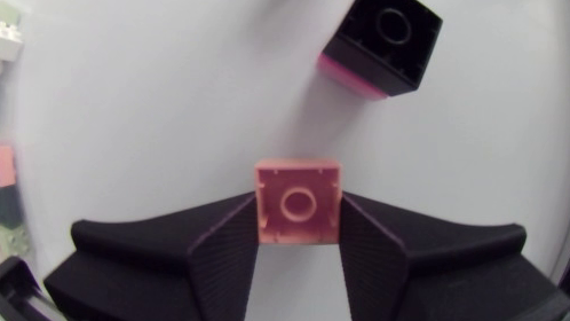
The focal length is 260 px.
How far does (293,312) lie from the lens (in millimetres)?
135

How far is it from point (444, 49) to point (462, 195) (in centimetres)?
8.2

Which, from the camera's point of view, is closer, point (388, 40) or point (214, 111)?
point (388, 40)

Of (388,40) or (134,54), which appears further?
(134,54)

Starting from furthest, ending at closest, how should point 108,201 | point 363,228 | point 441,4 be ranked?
point 108,201 > point 441,4 > point 363,228

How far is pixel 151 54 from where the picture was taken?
117mm

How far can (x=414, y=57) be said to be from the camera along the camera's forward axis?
0.241 ft

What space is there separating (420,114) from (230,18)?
107mm

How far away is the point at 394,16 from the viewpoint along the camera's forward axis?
7.1cm

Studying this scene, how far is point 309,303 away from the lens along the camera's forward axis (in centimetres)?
13.3

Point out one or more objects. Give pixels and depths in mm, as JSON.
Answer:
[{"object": "black brick", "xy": [384, 34], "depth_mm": 71}, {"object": "pink brick", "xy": [299, 203], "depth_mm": 96}]

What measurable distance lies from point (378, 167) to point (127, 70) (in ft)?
0.47

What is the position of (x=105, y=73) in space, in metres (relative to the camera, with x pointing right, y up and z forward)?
(-0.106, 0.046, 0.120)

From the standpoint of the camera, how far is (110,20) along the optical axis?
0.377 ft

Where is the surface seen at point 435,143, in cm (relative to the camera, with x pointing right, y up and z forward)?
(7.7, 0.7, 11.8)

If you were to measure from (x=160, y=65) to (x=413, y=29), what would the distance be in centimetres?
11.9

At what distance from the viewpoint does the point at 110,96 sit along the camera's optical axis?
0.398 feet

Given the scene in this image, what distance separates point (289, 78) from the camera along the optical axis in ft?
0.38
